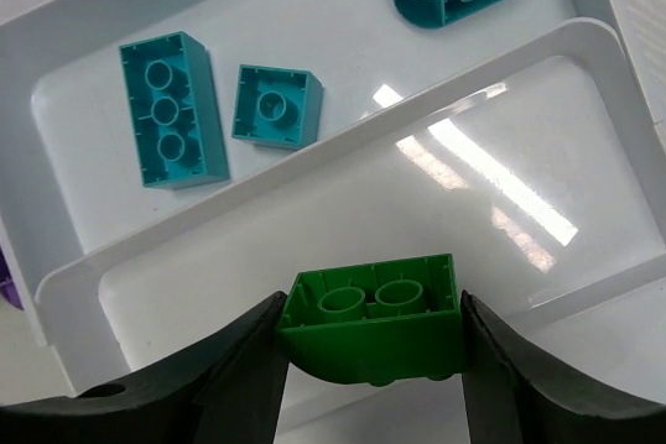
Operator: Which side of the cyan lego at <166, 69>, left or right from the camera's view, can a gripper come in from sideways with no risk of bumping the green lego at <380, 323>?
Robot: left
Operator: The arm nudges the green lego at <380, 323> directly toward the cyan lego at <166, 69>. In which image direction does the green lego at <380, 323> move, right or left?
Robot: left
